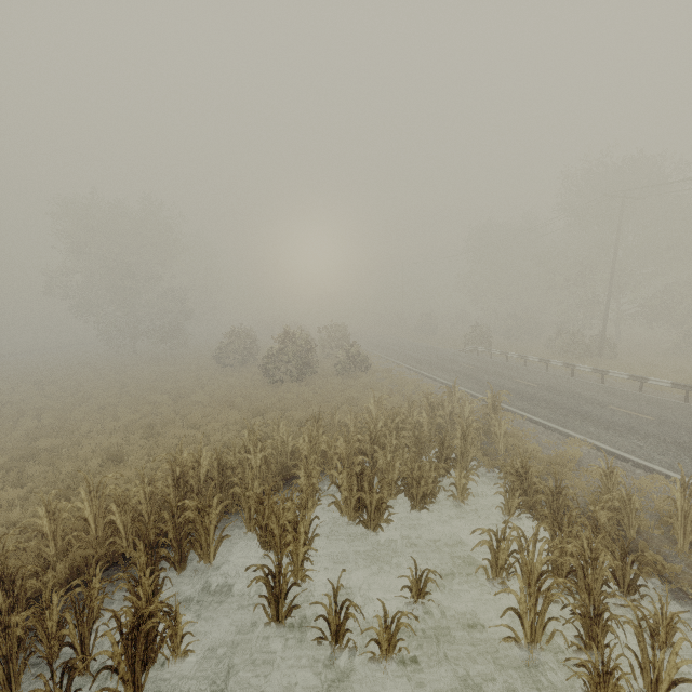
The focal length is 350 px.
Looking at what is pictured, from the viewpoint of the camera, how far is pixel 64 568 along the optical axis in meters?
6.95

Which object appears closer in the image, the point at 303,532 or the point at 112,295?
the point at 303,532

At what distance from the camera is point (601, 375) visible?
64.2 ft

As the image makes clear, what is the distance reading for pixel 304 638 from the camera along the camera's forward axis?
19.7 feet

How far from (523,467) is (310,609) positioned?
19.1 feet

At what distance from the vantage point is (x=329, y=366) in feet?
94.8

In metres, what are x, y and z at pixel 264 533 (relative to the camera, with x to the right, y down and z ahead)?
(-1.80, 4.14, 7.63)

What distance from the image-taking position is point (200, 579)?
7148 mm

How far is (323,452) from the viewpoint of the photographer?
11.1m

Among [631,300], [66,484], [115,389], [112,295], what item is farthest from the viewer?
[112,295]

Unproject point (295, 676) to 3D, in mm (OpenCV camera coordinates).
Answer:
(-788, 5180, 5426)

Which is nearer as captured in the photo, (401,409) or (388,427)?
(388,427)

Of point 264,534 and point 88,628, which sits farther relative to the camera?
point 264,534

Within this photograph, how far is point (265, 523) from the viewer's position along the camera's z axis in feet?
24.9

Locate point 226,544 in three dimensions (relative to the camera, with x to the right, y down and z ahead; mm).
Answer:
(-2798, 4646, 8102)

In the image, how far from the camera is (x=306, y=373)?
78.8ft

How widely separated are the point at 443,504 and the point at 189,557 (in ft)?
21.4

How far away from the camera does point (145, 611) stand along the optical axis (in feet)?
17.1

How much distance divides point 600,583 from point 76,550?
982 cm

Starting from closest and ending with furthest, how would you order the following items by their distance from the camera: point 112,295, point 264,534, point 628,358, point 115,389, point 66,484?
point 264,534, point 66,484, point 115,389, point 628,358, point 112,295
